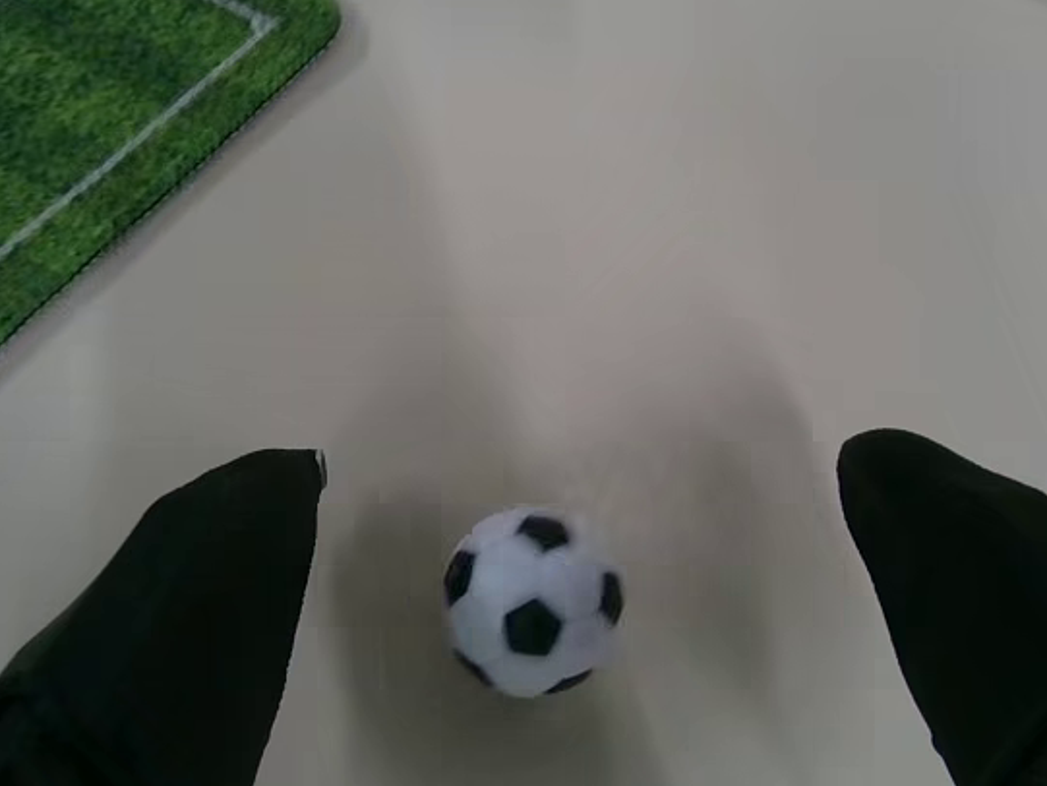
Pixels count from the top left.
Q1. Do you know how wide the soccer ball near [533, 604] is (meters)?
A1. 0.021 m.

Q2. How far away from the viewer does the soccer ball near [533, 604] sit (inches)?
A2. 3.6 in.

